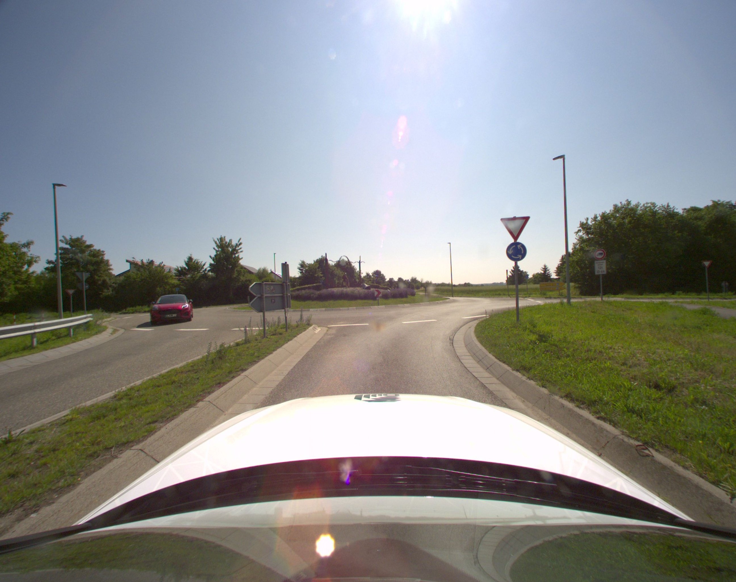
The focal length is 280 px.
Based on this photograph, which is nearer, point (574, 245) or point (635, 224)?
point (635, 224)

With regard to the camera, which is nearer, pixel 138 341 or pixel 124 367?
pixel 124 367

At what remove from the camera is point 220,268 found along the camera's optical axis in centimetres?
4242

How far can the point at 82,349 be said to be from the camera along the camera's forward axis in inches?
327

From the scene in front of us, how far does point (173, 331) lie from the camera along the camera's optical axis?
11.4 metres

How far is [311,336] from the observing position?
863 centimetres

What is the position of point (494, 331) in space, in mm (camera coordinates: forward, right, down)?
(7539, 3314, 1141)

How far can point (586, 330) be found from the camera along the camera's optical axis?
690 cm

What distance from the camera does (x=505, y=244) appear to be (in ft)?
29.0

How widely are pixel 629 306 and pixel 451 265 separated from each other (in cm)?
2532

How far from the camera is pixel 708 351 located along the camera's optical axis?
5.07 metres

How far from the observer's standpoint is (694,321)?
1057cm

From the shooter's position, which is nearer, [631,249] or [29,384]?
[29,384]

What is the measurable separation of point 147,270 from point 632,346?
5385 cm

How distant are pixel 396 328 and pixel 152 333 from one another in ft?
31.5

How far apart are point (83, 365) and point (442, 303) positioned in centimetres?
1813

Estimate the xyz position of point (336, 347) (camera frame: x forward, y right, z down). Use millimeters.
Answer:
(7062, -942, 1471)

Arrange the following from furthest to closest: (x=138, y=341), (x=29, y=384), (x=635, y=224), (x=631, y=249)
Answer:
(x=631, y=249), (x=635, y=224), (x=138, y=341), (x=29, y=384)

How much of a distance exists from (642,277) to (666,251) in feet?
13.3

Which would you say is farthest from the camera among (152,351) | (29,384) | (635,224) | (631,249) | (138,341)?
(631,249)

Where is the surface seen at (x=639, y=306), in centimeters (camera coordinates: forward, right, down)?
(1736, 1682, 107)

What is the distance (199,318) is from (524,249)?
1727cm

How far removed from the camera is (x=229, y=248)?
44.9 m
